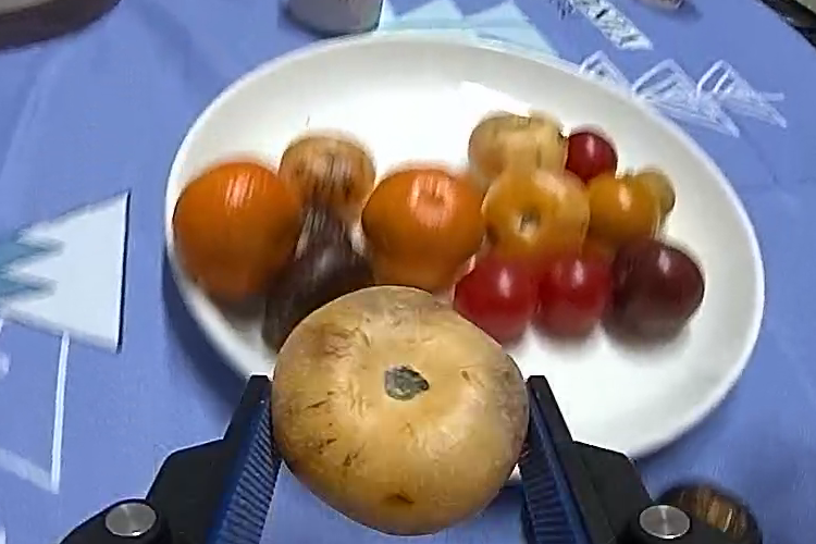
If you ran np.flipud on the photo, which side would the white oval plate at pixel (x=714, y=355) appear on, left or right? Right
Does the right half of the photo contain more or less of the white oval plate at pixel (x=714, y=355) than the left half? More
